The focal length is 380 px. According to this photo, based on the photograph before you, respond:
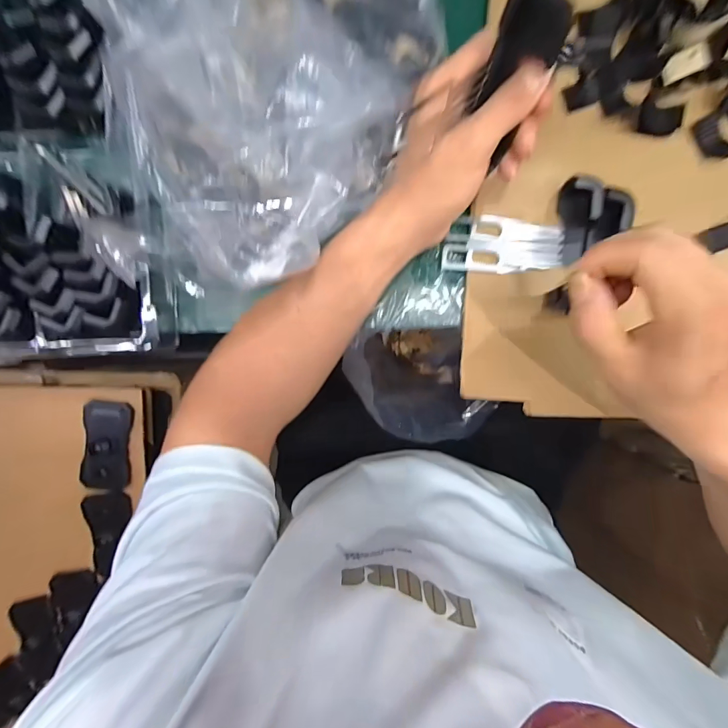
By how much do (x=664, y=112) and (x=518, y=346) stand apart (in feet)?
0.69

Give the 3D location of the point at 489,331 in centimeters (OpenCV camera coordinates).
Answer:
(10.9, -2.8, 32.8)

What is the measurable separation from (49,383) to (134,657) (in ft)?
1.66

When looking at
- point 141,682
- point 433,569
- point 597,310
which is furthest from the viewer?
point 433,569

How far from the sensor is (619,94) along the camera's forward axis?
301 mm

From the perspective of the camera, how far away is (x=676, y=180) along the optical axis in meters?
0.31

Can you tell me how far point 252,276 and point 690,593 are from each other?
62.4cm

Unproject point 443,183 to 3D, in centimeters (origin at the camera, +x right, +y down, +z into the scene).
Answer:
(4.9, -11.2, 23.4)

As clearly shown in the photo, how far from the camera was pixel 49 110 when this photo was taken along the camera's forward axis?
1.017 feet

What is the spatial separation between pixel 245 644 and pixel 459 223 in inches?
13.11

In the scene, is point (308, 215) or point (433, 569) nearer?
point (308, 215)

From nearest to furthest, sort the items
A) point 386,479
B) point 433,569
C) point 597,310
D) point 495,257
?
point 597,310 < point 433,569 < point 495,257 < point 386,479

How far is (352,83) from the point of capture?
0.23m

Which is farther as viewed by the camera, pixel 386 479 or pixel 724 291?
pixel 386 479

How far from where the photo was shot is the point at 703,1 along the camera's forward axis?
28.2 cm

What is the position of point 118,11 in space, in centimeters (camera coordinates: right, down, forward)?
(-14.2, -20.5, 22.0)

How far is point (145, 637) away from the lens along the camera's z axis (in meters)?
0.19

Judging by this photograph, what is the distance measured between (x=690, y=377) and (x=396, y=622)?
0.21m

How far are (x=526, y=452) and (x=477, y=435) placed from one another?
74 millimetres

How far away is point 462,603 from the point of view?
0.883ft

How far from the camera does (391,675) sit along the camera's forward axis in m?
0.20

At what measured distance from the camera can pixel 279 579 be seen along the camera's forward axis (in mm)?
232
